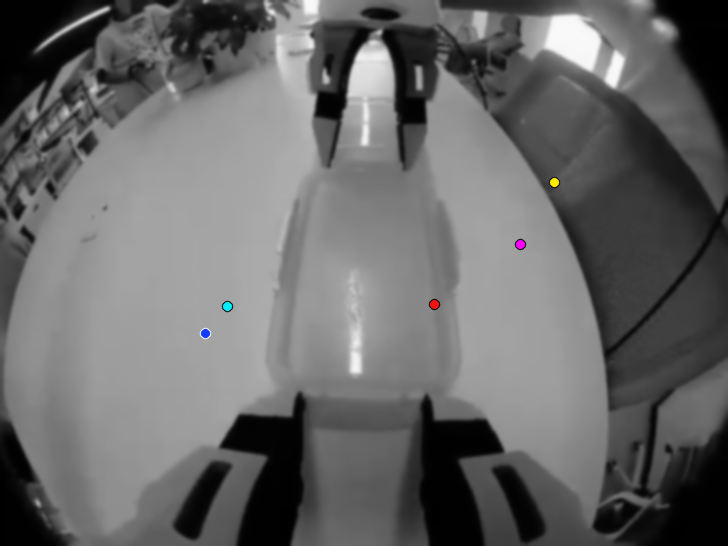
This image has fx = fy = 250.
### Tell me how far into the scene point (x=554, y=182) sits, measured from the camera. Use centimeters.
It's roughly 23.7 centimetres from the lens.

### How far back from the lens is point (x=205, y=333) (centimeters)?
Roughly 14.1 centimetres.

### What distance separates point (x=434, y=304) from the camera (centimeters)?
15.3 centimetres or so.

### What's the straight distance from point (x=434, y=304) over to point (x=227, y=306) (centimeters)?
roughly 13.5 centimetres

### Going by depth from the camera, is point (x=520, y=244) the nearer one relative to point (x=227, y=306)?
No

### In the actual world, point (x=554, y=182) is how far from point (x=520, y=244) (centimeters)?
approx 15.3 centimetres

